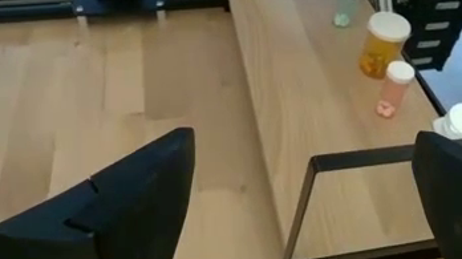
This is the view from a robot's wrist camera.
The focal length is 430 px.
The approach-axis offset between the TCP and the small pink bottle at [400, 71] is 11.9 in.
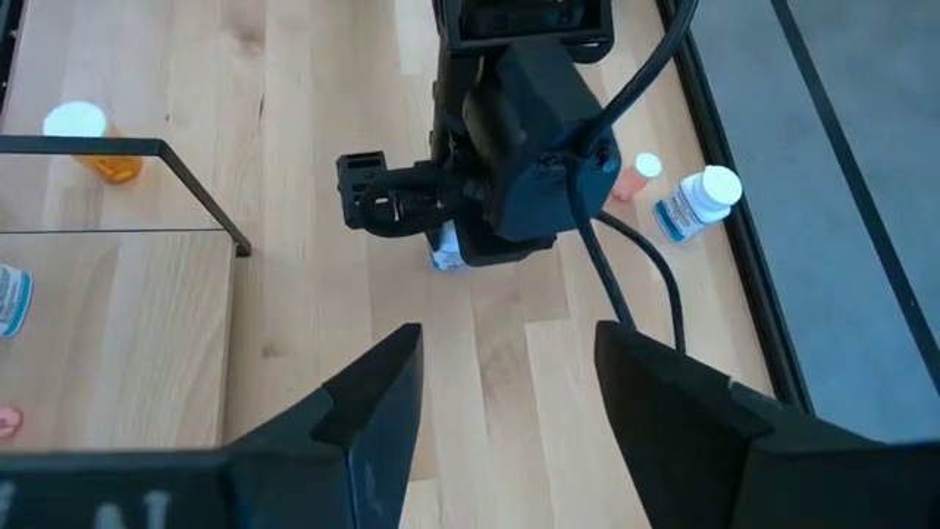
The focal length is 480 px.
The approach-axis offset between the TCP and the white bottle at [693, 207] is 13.6 in.
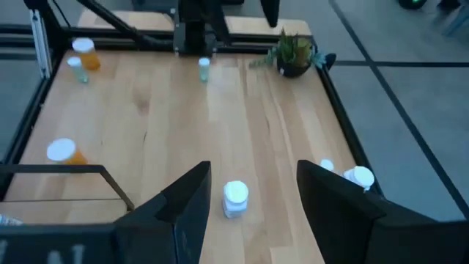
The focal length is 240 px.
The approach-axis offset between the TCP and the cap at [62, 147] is 11.4 in.
